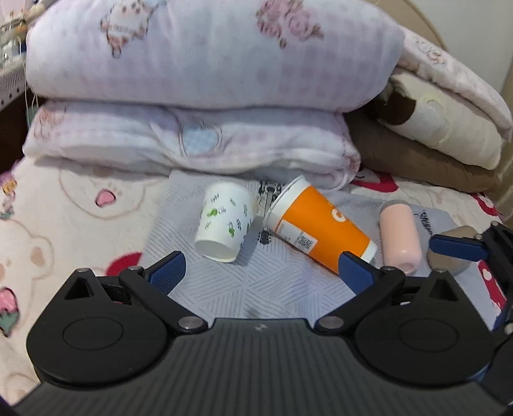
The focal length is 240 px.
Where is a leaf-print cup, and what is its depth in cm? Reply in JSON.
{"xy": [228, 211], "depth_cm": 27.6}
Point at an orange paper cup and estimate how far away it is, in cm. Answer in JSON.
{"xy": [300, 215], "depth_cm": 27.8}
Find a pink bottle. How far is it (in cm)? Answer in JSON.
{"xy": [399, 236], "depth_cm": 30.0}
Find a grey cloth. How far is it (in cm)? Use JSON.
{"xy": [271, 280], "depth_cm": 28.1}
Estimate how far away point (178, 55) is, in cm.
25.1
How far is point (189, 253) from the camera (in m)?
0.289
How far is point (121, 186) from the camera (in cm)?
36.4
